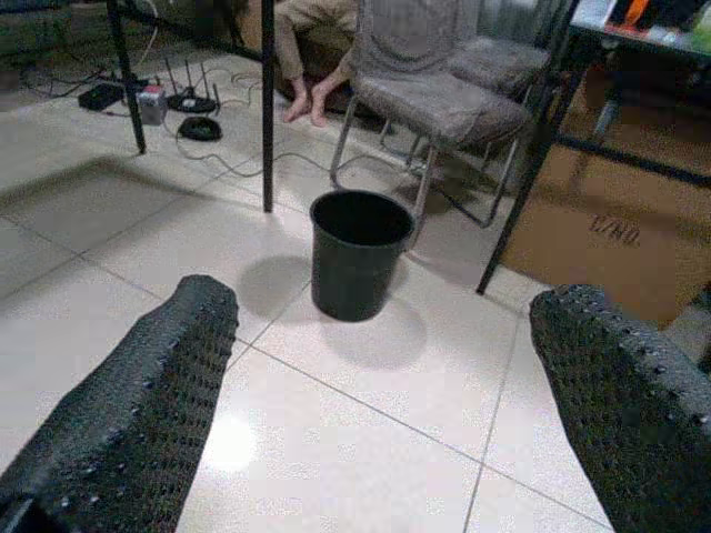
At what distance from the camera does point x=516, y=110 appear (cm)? 127.2 cm
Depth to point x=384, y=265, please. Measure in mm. 1023 mm
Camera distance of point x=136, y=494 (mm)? 60 mm
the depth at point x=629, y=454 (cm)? 6.9 cm
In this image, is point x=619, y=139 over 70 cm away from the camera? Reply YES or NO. YES
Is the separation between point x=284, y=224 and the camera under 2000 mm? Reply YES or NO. YES
